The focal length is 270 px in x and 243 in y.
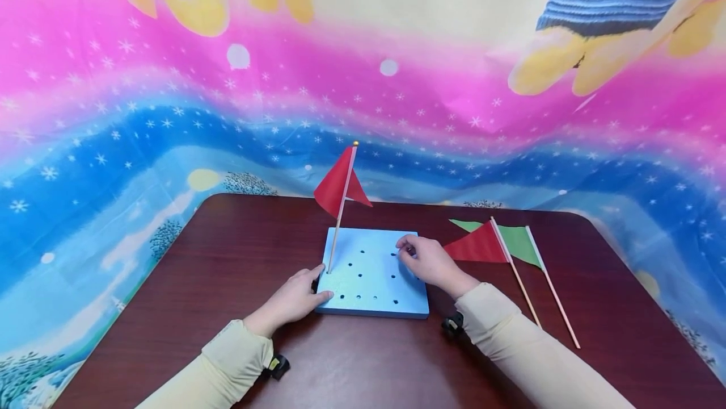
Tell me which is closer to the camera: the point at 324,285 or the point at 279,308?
the point at 279,308

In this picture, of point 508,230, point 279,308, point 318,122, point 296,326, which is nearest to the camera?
point 279,308

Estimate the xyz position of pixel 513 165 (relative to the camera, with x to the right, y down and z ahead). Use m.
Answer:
(0.356, -0.100, 0.611)

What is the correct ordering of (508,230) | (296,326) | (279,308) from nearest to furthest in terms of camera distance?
(279,308) → (296,326) → (508,230)

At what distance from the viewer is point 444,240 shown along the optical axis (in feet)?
2.081

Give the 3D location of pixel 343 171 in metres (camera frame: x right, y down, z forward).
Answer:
(-0.023, -0.055, 0.402)

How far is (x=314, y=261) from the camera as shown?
569 millimetres

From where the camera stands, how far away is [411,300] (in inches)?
18.84

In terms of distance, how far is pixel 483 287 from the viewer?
389 millimetres

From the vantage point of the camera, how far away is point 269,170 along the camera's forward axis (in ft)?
2.028

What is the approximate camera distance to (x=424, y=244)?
460 mm

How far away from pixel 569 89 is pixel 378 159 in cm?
35.1

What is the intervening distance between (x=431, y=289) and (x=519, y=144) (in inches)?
13.66

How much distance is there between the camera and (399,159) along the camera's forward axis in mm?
589

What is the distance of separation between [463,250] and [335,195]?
0.359m

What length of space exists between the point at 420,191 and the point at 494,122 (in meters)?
0.243

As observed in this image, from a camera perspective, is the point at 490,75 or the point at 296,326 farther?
the point at 296,326

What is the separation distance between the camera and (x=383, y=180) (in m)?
0.657

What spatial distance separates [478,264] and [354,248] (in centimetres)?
27.3

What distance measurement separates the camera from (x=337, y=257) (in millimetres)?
540

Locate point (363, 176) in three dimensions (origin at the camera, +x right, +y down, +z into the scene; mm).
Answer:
(10, -76, 659)

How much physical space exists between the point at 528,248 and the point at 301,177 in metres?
0.549
